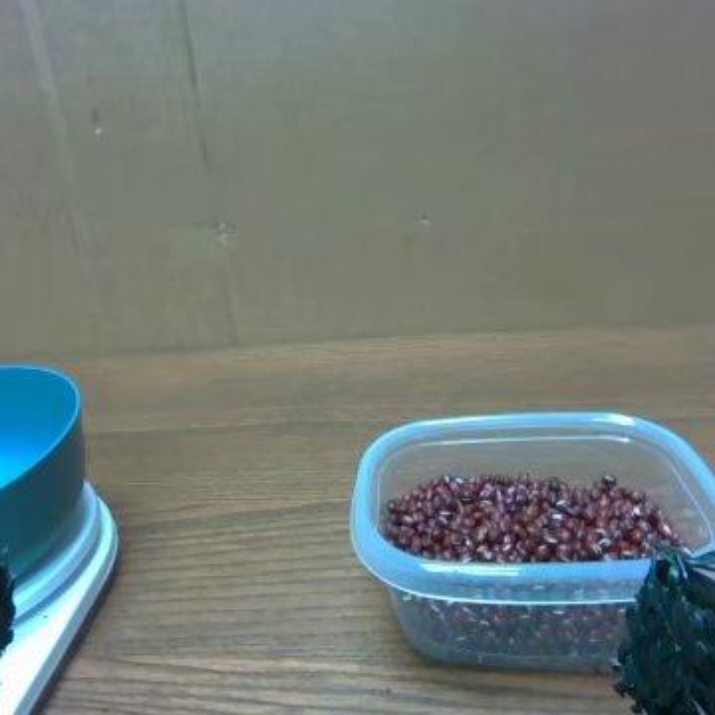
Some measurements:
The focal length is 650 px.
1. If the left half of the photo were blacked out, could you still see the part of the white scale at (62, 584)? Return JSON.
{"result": "no"}
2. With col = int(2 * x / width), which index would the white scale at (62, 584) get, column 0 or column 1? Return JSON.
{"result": "column 0"}
